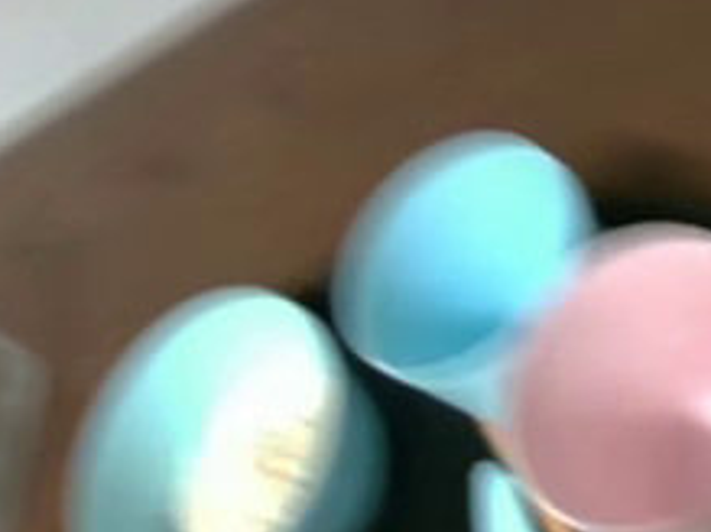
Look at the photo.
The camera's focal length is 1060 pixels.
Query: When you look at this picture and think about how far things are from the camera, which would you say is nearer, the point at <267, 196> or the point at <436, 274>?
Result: The point at <436, 274>
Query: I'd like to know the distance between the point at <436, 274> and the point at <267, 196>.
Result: ~207 mm
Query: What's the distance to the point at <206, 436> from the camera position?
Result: ~430 mm
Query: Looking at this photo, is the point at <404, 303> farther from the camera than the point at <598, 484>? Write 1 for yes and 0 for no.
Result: 1
